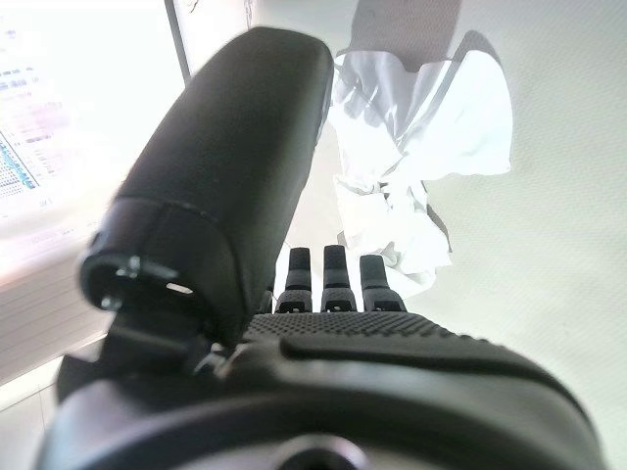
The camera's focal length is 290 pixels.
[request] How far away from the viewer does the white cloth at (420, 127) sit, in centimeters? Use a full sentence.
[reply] The white cloth at (420, 127) sits 28 cm from the camera.
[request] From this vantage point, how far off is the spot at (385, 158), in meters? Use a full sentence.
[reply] The spot at (385, 158) is at a depth of 0.31 m.
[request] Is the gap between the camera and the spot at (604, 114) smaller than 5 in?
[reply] No.
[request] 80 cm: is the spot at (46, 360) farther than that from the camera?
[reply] Yes.
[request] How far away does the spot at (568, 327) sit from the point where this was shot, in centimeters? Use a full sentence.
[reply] Looking through the camera, the spot at (568, 327) is about 26 cm away.
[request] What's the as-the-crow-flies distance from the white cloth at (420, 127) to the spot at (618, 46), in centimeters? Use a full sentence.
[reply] The segment joining the white cloth at (420, 127) and the spot at (618, 46) has a length of 13 cm.
